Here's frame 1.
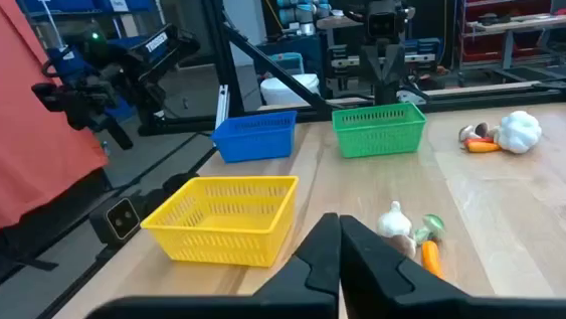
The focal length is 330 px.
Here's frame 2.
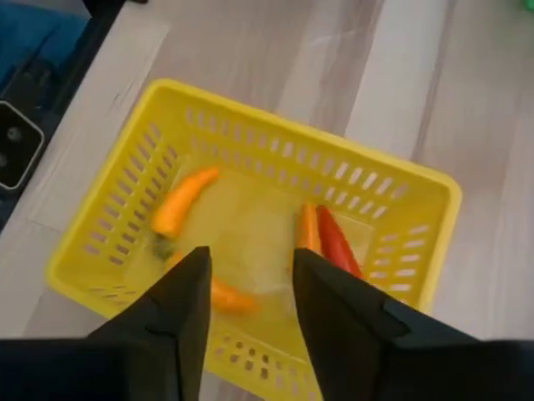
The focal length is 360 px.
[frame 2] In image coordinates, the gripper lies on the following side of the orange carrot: right.
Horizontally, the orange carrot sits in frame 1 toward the right.
